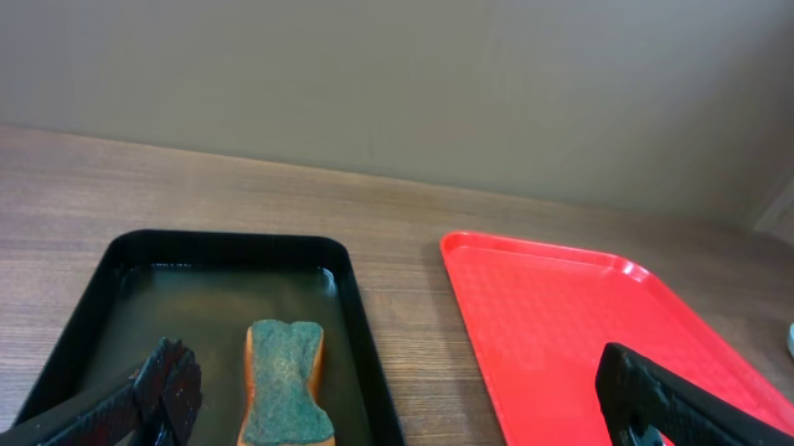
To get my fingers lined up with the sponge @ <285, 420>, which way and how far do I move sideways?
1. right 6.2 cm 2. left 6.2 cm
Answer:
2
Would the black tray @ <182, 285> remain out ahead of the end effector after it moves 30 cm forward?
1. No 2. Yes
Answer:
1
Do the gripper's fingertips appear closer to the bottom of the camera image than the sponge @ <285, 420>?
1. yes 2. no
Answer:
2
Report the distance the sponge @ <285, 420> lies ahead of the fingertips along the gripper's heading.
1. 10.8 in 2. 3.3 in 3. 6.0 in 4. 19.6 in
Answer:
2
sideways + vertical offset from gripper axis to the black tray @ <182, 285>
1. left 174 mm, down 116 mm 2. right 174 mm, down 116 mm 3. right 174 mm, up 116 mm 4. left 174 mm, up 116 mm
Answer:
1
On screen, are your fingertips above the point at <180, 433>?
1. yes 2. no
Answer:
1
